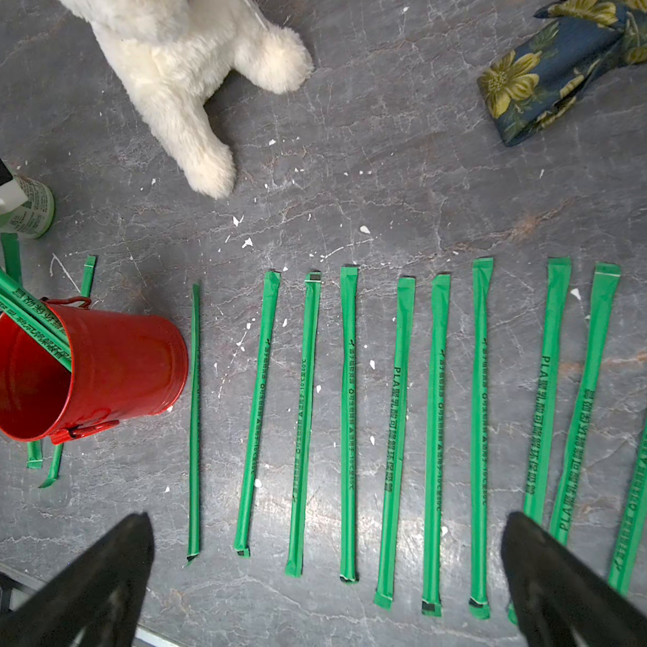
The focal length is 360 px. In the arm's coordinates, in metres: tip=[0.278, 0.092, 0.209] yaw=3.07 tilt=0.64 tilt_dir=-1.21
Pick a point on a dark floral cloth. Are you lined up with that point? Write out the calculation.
Dark floral cloth: at (562, 73)
Spot straight below the gripper: (409, 422)
Offset right in the image ≈ 0.107 m
Offset up in the image ≈ 0.226 m
Image right, in the arm's axes = (cos(yaw), sin(yaw)) = (cos(3.07), sin(3.07)) = (-0.997, 0.072)
Image up, in the arm's axes = (-sin(yaw), cos(yaw)) = (-0.072, -0.997)
Move = offset right · image right + offset up · image up = 0.107 · (-0.997, 0.072) + 0.226 · (-0.072, -0.997) = (-0.123, -0.218) m
New position = tip + move = (0.278, 0.092) + (-0.123, -0.218) = (0.155, -0.126) m
Length of the move = √((-0.123)² + (-0.218)²) = 0.250 m
Lined up (within 0.02 m)? 0.250 ≥ 0.02, so no
